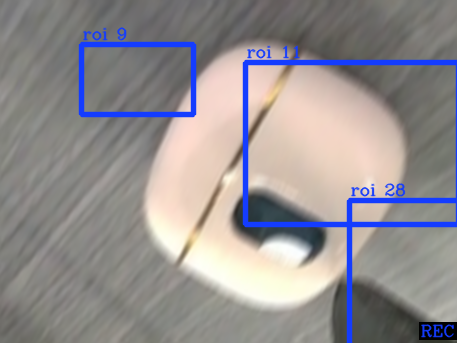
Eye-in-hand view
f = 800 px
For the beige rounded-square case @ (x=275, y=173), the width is 4.3 centimetres.
